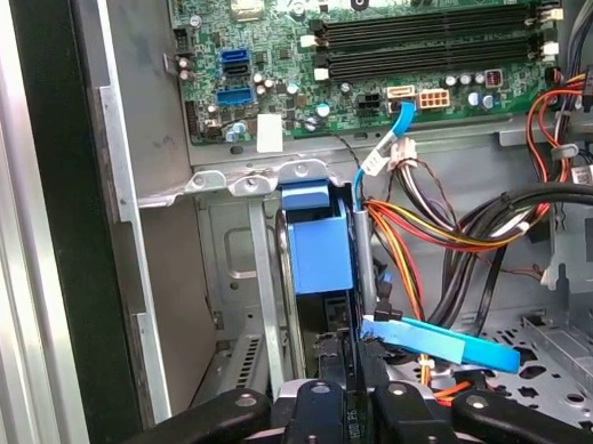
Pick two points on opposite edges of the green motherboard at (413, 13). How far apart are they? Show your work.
Real span ≈ 23.0 cm
Endpoints: (174, 29), (544, 5)
Apparent span = sqrt((544 - 174)^2 + (29 - 5)^2) = 371 px
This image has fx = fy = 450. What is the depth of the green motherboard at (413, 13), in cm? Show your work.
Distance = focal length * real span / apparent span = 450 * 23.0 / 371 = 27.9 cm
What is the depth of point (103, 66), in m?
0.144
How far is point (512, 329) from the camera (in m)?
0.319
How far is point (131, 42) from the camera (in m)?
0.225
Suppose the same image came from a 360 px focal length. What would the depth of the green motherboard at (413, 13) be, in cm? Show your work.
Distance = focal length * real span / apparent span = 360 * 23.0 / 371 = 22.3 cm
